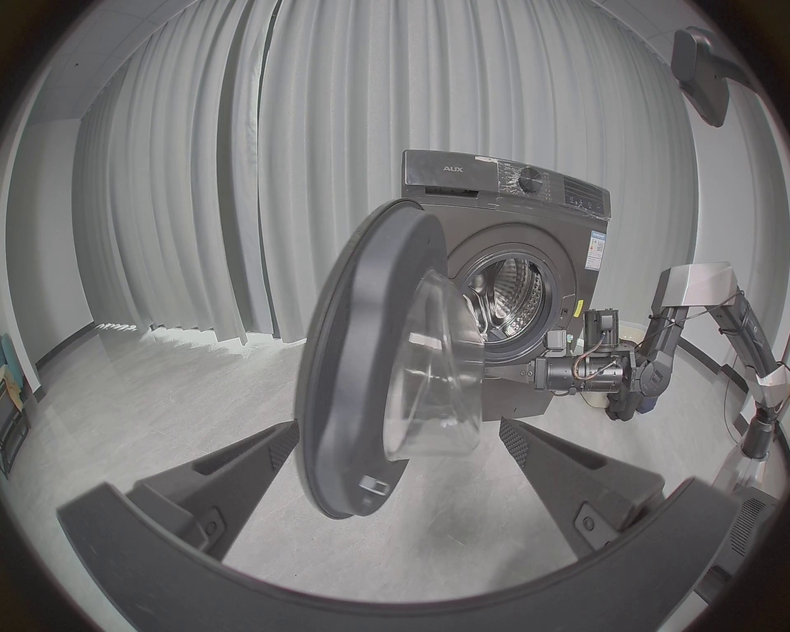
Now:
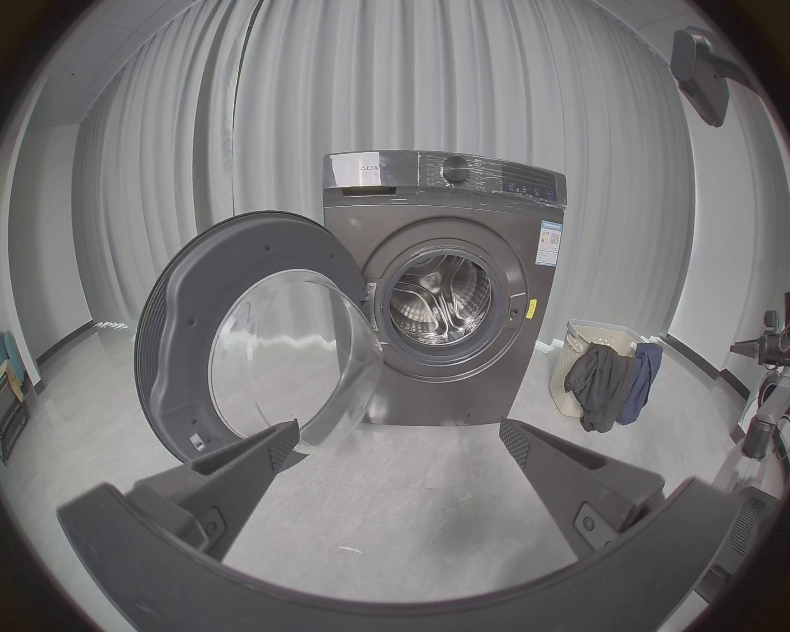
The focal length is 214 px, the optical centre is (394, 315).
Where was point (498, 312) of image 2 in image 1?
[552, 311]
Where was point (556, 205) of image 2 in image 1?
[603, 218]
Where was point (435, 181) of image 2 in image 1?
[513, 189]
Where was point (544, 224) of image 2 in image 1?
[593, 233]
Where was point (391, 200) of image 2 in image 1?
[473, 203]
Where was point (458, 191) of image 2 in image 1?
[531, 200]
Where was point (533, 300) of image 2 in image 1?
[581, 301]
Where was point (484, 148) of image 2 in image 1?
[516, 154]
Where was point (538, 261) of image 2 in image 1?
[587, 265]
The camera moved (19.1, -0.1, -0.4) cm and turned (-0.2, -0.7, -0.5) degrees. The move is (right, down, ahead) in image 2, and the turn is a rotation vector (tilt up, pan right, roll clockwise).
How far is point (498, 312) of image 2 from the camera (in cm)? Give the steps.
In image 1: (552, 311)
Lens distortion: too large to triangulate
Depth by eye ~ 53.4 cm
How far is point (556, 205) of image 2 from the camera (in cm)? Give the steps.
In image 1: (603, 218)
Lens distortion: too large to triangulate
Depth by eye ~ 40.1 cm
